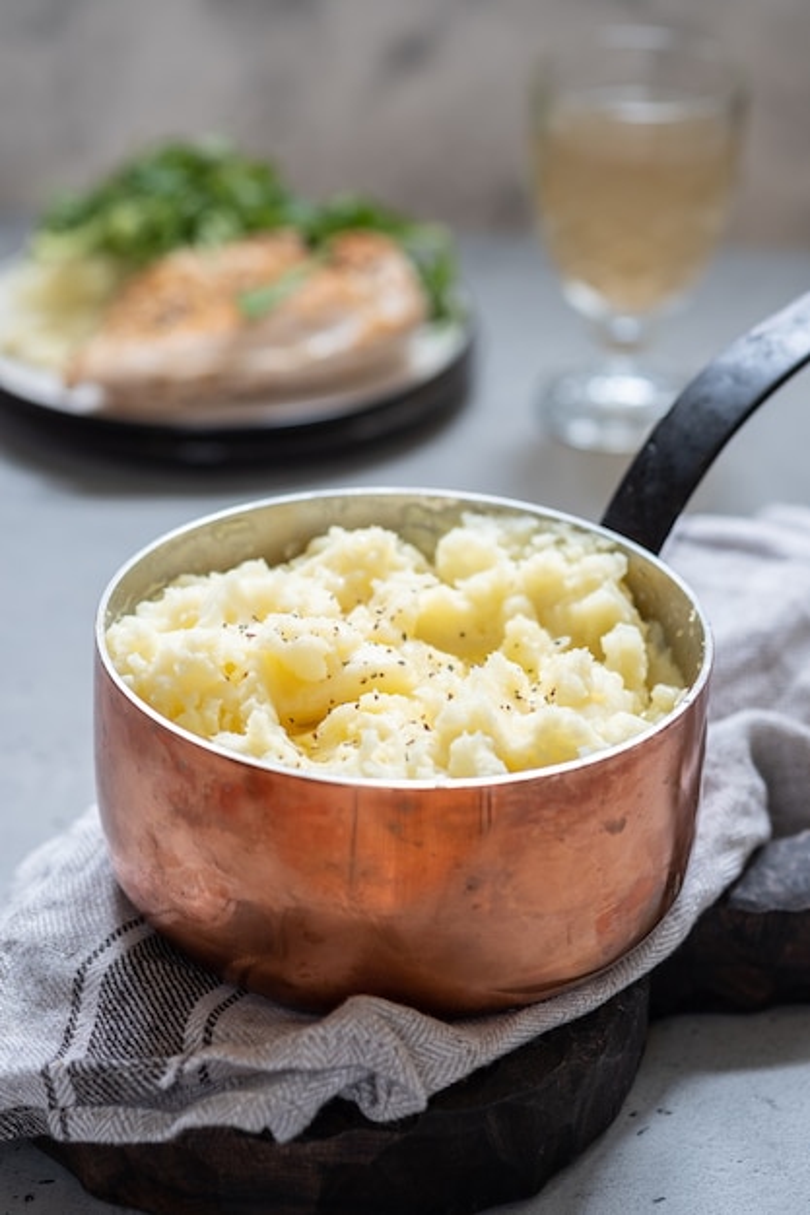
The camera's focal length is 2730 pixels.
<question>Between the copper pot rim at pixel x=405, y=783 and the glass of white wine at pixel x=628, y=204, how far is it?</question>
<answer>45.5 cm</answer>
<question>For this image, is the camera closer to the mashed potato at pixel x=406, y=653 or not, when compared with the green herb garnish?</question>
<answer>Yes</answer>
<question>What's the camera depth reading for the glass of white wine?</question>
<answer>105.0 cm</answer>
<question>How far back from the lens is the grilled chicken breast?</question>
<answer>106.2 cm</answer>
